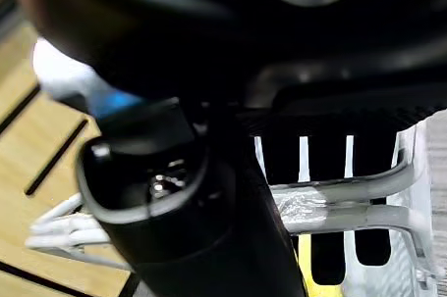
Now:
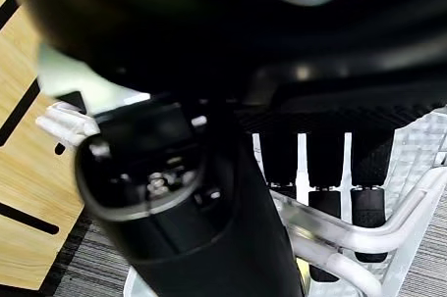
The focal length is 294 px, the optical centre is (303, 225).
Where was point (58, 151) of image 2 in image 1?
hidden
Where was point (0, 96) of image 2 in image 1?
[61, 200]
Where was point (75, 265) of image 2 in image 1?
out of view
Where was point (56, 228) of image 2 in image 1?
out of view
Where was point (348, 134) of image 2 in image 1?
on the gripper
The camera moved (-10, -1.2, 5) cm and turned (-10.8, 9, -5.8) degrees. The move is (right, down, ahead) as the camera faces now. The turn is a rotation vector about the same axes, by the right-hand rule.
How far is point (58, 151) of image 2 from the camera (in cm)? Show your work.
Match in image 1: hidden, so can't triangulate
Depth by eye: about 53.5 cm
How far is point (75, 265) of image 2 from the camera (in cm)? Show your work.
Match in image 1: out of view, so can't triangulate
Depth by eye: about 67.2 cm
